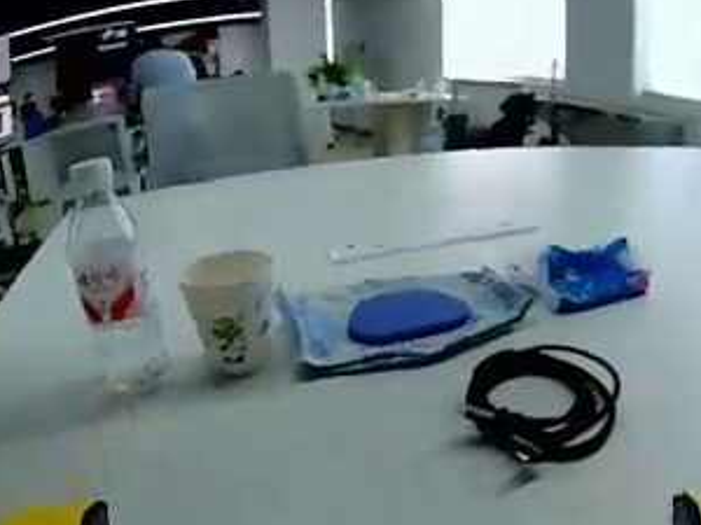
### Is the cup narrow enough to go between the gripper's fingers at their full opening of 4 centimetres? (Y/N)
N.

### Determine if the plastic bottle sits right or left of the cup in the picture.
Left.

